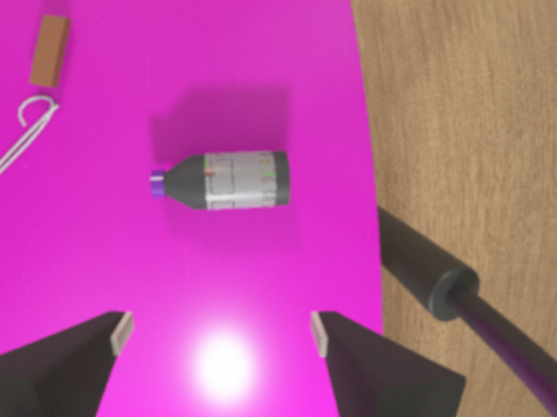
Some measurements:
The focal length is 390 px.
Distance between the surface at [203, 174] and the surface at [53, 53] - 0.21 metres
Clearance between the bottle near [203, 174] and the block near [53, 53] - 0.15 metres
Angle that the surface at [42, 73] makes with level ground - 0 degrees
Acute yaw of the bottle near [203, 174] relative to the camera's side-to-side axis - 1 degree
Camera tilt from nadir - 18 degrees
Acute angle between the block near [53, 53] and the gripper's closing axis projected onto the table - 77 degrees
